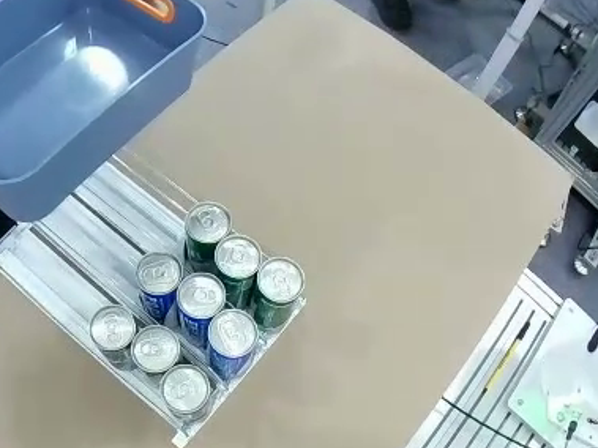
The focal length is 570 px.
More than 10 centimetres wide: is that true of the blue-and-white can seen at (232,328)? No
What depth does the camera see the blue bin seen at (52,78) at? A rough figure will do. 59 centimetres
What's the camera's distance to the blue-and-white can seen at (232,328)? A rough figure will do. 59 centimetres
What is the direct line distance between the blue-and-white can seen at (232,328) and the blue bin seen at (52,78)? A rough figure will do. 34 centimetres
